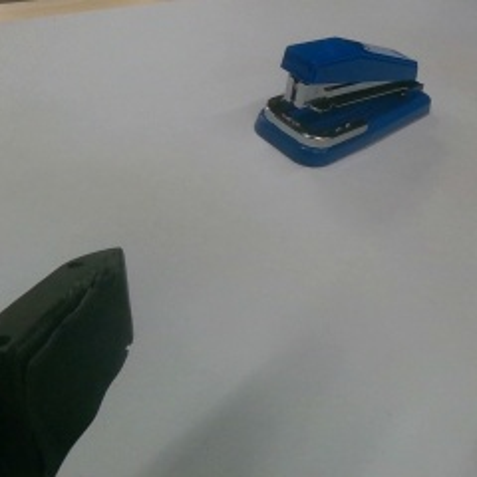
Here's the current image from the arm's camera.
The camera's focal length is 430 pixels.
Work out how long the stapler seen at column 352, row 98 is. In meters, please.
0.108
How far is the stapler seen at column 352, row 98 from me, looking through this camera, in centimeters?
26.7
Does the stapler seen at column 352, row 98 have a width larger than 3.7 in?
No
